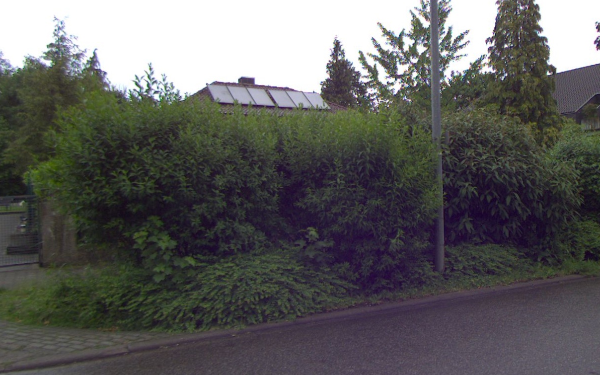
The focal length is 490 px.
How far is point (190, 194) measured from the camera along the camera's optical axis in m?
6.23

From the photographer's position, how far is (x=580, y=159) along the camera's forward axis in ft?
32.1

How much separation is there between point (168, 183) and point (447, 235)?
4652 millimetres

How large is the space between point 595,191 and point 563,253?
5.29 ft

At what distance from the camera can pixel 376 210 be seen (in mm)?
6795

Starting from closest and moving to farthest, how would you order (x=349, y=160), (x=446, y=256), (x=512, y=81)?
(x=349, y=160), (x=446, y=256), (x=512, y=81)

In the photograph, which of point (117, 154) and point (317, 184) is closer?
point (117, 154)

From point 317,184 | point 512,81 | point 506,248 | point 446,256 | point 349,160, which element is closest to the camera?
point 349,160

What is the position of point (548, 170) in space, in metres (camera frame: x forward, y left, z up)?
(8.76, -4.65, 0.31)

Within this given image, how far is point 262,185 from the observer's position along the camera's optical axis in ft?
23.0

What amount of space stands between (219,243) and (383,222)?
2.21 m

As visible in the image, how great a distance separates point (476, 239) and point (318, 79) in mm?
42380

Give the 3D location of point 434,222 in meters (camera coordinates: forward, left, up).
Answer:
(7.61, -2.14, -0.53)

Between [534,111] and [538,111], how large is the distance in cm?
59

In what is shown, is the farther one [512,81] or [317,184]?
[512,81]

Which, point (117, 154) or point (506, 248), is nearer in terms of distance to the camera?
point (117, 154)

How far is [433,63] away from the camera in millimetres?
7543

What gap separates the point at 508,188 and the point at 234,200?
4.92 metres

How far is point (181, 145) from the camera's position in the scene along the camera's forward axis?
20.5 ft

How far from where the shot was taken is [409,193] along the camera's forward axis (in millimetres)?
7083

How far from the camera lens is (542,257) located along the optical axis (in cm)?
886

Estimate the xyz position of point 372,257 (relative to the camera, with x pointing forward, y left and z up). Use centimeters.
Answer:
(686, -103, -95)

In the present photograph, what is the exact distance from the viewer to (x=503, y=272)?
7.88m
